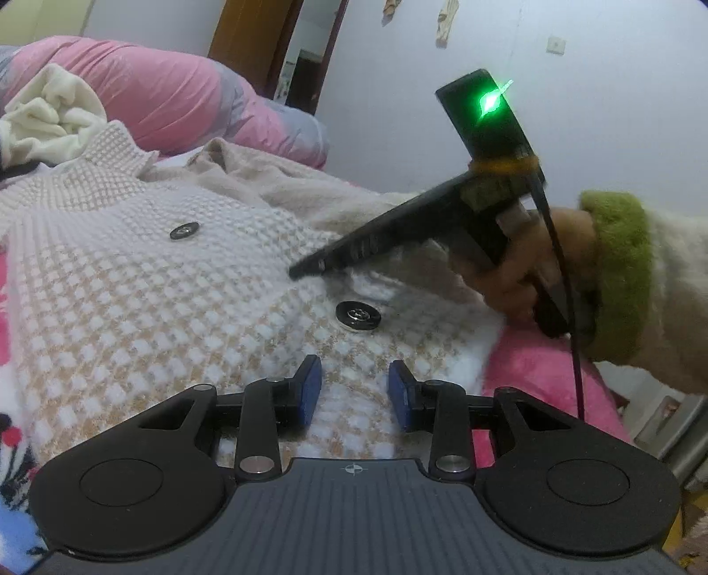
1. What's the depth of the spot at pixel (181, 38) in this frame?
A. 1.551 metres
B. 0.833 metres
C. 2.885 metres
A. 1.551 metres
2. I want to know how far the spot at pixel (384, 156) is from the spot at pixel (181, 38).
A. 2.543 metres
B. 1.713 metres
C. 3.777 metres
D. 1.153 metres
B. 1.713 metres
3. What is the depth value of the spot at pixel (279, 148)?
A. 1.965 metres
B. 0.445 metres
C. 0.935 metres
C. 0.935 metres
4. Which of the spot at pixel (513, 397) or the spot at pixel (532, 123) is the shorter distance from the camera?
A. the spot at pixel (532, 123)
B. the spot at pixel (513, 397)
B. the spot at pixel (513, 397)
5. For the spot at pixel (150, 65) and the spot at pixel (367, 496), whose distance to the camera is larger?
A. the spot at pixel (150, 65)
B. the spot at pixel (367, 496)
A. the spot at pixel (150, 65)
